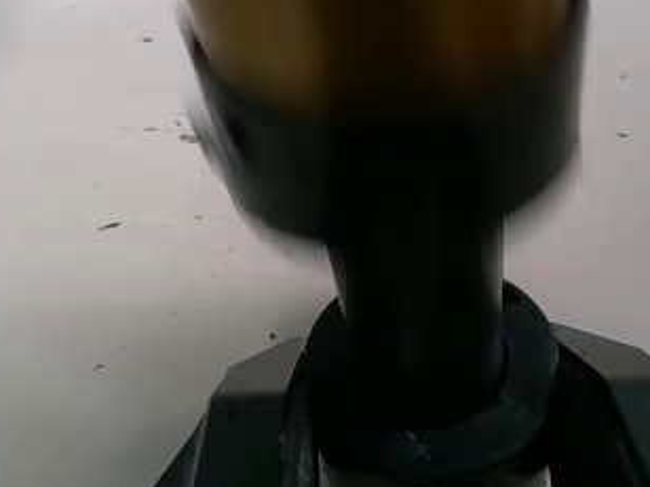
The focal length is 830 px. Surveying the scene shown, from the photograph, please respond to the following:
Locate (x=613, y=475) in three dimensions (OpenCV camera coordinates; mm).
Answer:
(24, 20, 69)

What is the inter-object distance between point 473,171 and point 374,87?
1.0 cm

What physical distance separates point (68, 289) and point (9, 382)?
0.017m

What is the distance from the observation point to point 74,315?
0.122 meters

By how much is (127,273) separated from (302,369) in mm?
50

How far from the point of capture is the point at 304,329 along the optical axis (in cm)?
11.4

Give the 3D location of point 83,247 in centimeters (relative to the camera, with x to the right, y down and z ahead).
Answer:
(-3.8, 0.1, 13.1)

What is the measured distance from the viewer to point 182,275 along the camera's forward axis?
0.409 ft

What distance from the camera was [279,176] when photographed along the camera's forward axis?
0.204ft

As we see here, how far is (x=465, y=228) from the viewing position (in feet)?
0.208

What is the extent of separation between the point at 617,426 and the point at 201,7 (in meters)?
0.048

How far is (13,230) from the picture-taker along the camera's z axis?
13.6cm

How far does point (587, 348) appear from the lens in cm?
8.3

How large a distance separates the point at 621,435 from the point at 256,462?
0.031 m

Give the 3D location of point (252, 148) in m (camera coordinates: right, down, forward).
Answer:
(-0.005, -0.007, 0.062)

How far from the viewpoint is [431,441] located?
78 mm

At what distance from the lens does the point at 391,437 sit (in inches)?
3.12

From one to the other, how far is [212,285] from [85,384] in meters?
0.023
